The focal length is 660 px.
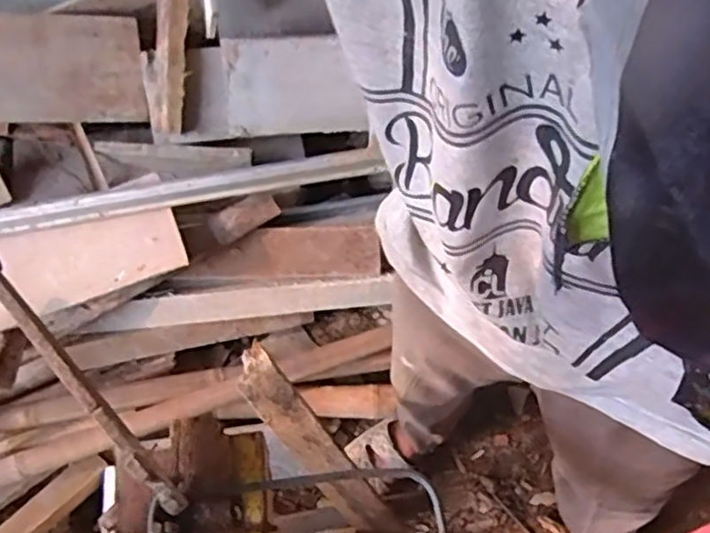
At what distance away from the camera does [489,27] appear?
0.252 meters

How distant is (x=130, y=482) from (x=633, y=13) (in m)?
0.456

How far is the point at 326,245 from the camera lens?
4.227 ft

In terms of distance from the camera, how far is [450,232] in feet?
1.195

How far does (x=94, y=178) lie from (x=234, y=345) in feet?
1.441

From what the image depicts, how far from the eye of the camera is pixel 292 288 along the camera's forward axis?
50.55 inches

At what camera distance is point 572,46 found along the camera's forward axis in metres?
0.247

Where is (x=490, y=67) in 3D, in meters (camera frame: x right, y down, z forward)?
(0.052, -0.075, 0.270)

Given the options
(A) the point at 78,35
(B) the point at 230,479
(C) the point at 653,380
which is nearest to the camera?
(C) the point at 653,380

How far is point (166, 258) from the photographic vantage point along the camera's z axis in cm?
121.6

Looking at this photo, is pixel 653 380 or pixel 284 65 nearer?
pixel 653 380

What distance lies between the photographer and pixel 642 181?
0.369 ft

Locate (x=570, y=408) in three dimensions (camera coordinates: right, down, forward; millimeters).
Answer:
(210, 140, 634)

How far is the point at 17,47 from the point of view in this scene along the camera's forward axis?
4.165ft

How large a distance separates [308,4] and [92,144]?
1.824ft

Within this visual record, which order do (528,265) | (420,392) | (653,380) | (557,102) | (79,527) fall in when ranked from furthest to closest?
(79,527)
(420,392)
(528,265)
(653,380)
(557,102)

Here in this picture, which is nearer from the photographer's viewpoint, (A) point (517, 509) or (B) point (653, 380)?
(B) point (653, 380)

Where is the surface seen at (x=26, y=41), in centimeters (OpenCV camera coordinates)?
(-61.4, -41.1, 128.0)

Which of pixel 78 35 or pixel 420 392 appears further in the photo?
pixel 78 35

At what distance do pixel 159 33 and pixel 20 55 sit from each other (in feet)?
0.848

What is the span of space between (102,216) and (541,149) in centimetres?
104.8

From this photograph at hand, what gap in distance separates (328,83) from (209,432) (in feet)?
3.251

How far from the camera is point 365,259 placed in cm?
129.4
